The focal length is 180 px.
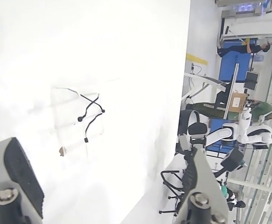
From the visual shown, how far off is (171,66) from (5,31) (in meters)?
0.473

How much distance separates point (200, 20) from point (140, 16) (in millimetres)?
3466

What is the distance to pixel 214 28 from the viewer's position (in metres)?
4.477

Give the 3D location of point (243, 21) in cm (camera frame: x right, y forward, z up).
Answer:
(248.7, 472.6, 208.3)

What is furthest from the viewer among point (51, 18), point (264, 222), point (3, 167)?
point (264, 222)

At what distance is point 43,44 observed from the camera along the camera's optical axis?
7.20 inches

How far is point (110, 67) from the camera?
0.963ft

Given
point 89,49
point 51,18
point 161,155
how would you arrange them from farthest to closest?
1. point 161,155
2. point 89,49
3. point 51,18

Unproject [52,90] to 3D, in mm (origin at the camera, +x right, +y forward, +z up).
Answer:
(-95, 196, 26)

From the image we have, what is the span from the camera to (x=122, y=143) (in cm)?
35.5

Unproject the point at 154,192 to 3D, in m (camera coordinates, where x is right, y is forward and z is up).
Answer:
(0.289, 2.492, -1.171)

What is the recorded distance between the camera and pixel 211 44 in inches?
170.69

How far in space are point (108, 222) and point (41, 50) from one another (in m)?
0.335

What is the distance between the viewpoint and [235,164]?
44.3cm

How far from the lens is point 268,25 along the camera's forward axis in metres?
4.451

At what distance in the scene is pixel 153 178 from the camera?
0.551 meters

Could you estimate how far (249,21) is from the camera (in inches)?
183.70

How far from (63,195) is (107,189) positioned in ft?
0.381

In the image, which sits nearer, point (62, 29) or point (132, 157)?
point (62, 29)

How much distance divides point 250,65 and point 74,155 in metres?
5.597

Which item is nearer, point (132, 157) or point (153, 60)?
point (132, 157)

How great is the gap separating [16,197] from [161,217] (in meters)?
3.381

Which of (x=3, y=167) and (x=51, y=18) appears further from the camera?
(x=51, y=18)
